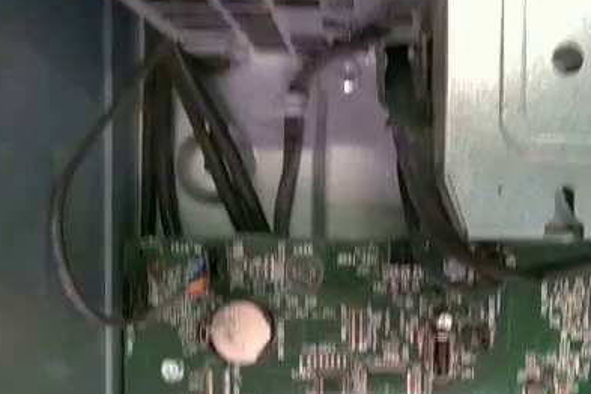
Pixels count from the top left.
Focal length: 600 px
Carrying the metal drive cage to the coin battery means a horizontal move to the left in the frame.
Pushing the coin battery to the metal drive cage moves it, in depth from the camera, closer
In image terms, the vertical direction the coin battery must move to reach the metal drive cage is up.
